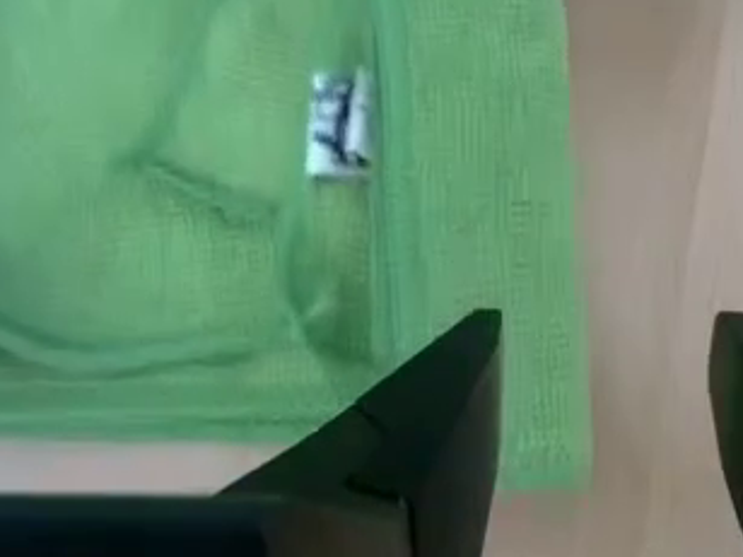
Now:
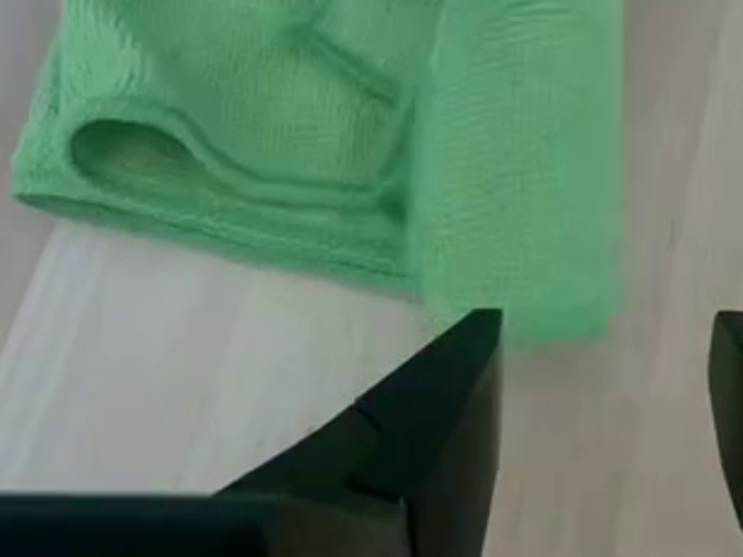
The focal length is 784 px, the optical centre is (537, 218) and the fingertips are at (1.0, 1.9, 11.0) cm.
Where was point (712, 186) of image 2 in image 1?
[720, 215]
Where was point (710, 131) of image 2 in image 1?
[715, 156]
